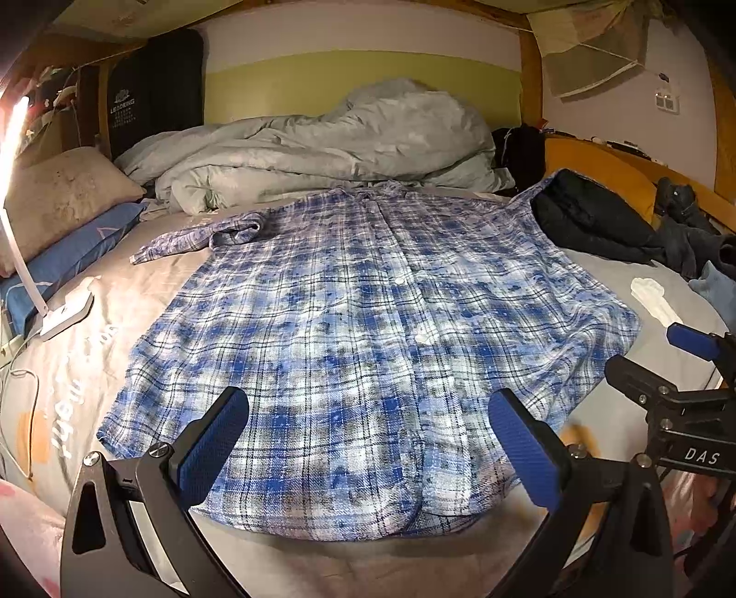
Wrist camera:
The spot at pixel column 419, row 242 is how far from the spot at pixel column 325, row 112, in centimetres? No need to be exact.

Close to 87 centimetres.

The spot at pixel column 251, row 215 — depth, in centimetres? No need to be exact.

53 centimetres, roughly.

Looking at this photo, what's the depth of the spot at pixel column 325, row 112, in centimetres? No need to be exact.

Looks like 93 centimetres.

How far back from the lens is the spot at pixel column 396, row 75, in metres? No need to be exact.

Roughly 0.86 metres from the viewpoint.

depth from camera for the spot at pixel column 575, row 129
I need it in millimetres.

About 780 millimetres from the camera.

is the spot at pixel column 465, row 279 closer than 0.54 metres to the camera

yes

